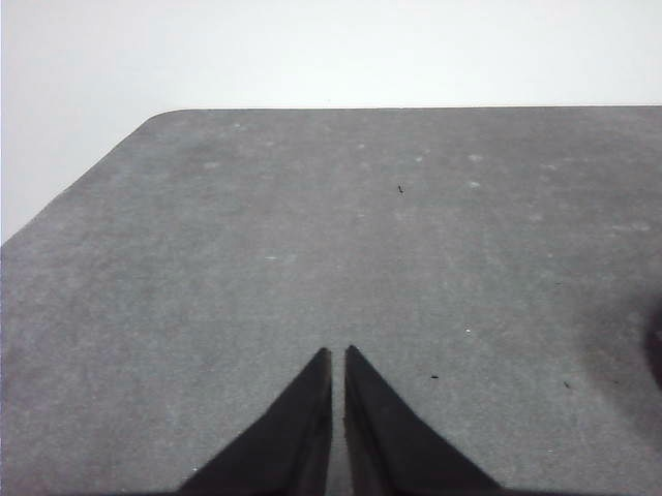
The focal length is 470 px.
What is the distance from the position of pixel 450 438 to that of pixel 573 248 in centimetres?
21.8

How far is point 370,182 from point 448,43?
296 mm

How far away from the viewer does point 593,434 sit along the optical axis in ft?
0.775

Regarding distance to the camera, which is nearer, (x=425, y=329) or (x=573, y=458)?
(x=573, y=458)

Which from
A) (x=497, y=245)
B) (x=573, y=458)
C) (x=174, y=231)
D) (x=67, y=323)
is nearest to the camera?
(x=573, y=458)

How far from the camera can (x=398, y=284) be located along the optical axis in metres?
0.342

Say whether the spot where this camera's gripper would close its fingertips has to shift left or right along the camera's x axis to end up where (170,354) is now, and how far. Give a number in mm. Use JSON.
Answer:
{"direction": "left", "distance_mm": 104}

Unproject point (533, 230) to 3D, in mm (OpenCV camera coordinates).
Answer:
(166, -15, 403)

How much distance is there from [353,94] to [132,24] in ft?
1.034

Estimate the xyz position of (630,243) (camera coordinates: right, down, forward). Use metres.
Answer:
(0.237, -0.004, 0.384)

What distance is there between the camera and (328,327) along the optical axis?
305 millimetres

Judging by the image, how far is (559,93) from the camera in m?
0.693

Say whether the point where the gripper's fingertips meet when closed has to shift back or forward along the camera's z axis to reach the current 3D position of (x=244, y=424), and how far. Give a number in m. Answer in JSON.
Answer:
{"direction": "forward", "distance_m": 0.122}

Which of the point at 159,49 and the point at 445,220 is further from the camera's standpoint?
the point at 159,49

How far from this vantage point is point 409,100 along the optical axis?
0.699 metres

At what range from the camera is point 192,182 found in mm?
497

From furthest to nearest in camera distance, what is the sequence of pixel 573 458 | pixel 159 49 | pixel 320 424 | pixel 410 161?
1. pixel 159 49
2. pixel 410 161
3. pixel 573 458
4. pixel 320 424

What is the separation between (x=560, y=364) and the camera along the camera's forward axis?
276 mm

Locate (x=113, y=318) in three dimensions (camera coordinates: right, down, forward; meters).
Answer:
(-0.151, 0.047, 0.316)

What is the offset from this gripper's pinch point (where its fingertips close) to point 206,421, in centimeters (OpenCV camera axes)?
(-7.0, 6.1, 12.4)

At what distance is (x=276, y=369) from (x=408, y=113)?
508 mm

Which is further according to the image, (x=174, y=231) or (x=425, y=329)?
(x=174, y=231)

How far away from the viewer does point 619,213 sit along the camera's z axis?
42.6 centimetres

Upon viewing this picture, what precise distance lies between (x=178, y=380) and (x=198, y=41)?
0.538 meters

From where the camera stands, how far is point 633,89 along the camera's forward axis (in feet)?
2.262

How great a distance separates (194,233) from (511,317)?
0.871 feet

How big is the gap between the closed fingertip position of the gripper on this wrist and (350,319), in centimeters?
18.9
